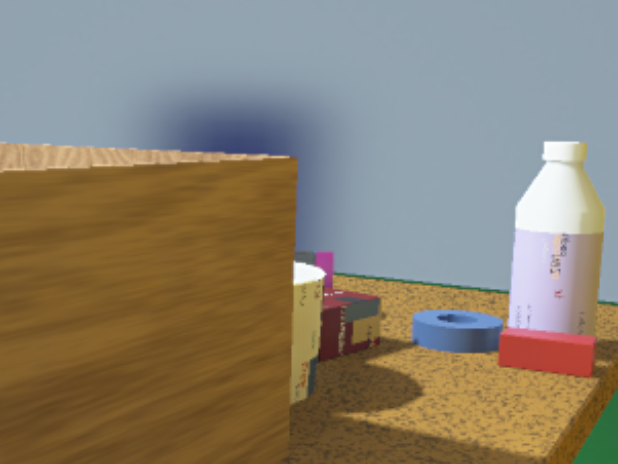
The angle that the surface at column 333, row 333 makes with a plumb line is 0 degrees.
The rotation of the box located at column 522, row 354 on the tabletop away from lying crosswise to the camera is 22 degrees.
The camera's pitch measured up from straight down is 83 degrees.
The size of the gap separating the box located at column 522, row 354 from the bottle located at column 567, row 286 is 0.7 cm.
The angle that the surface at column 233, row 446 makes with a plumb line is 0 degrees.
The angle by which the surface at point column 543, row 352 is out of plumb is 0 degrees.
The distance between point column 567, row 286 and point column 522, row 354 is 6.2 cm.
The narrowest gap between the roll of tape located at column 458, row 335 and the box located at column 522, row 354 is 1.8 cm.
